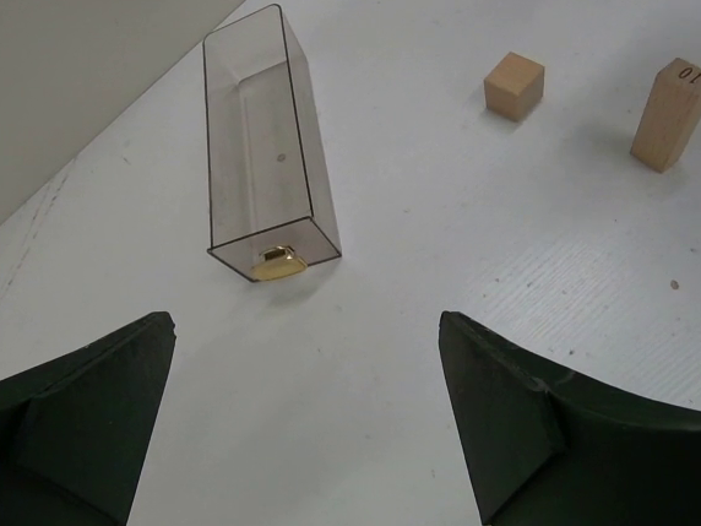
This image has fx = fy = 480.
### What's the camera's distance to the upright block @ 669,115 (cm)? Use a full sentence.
The upright block @ 669,115 sits 26.6 centimetres from the camera.

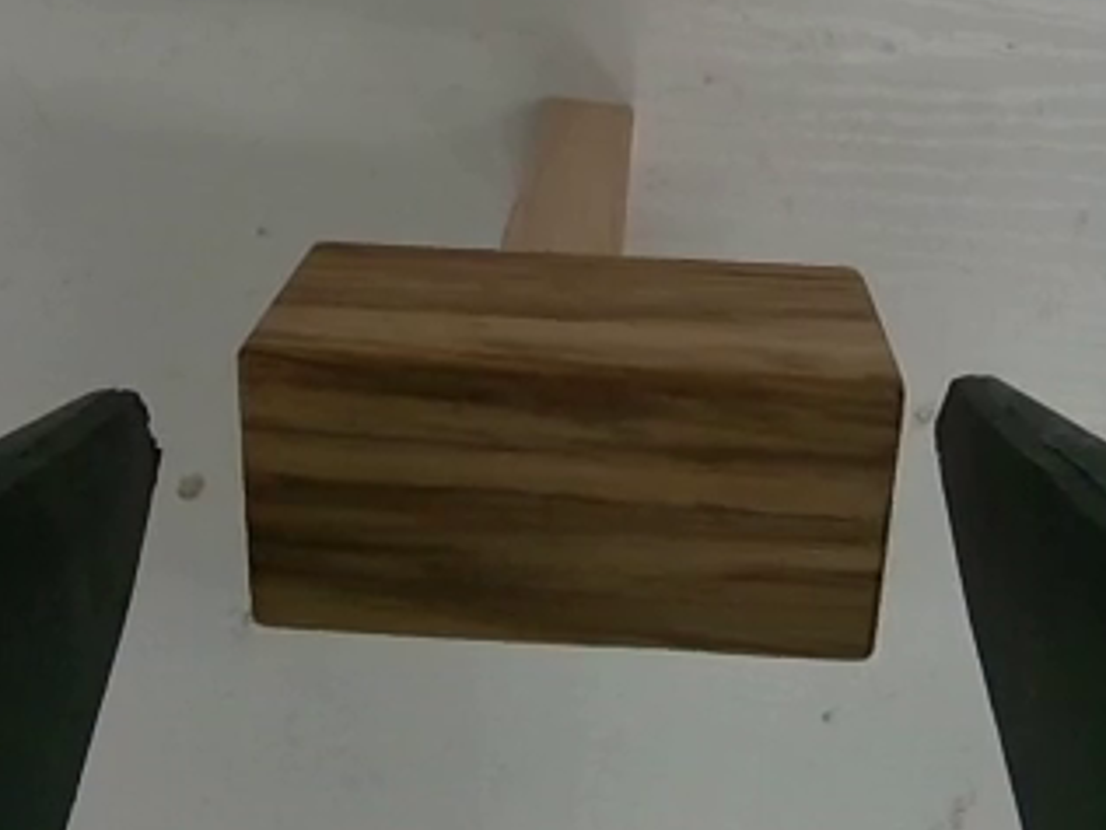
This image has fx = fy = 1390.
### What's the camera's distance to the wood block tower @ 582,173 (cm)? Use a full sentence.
The wood block tower @ 582,173 sits 20.1 centimetres from the camera.

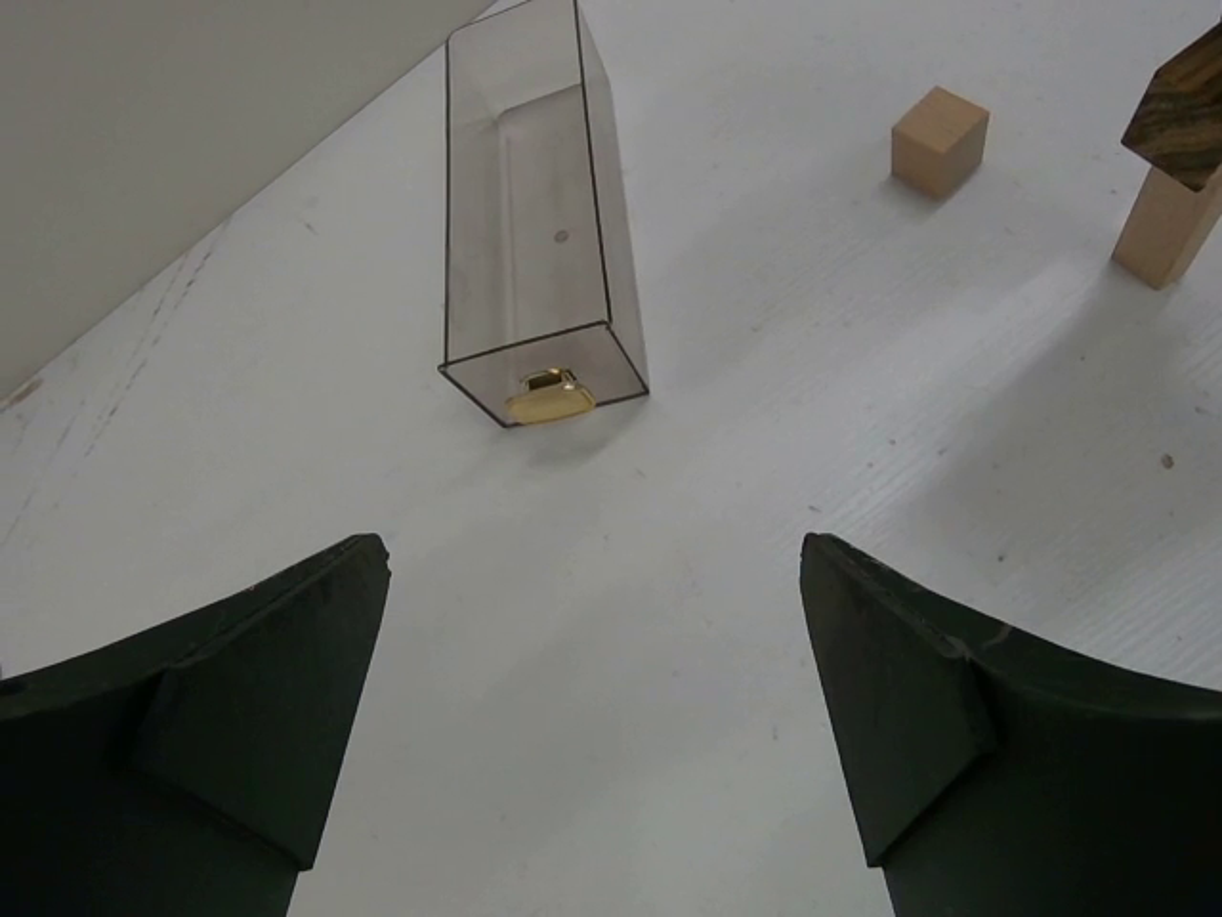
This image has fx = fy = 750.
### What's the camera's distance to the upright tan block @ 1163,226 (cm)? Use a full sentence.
The upright tan block @ 1163,226 sits 28.1 centimetres from the camera.

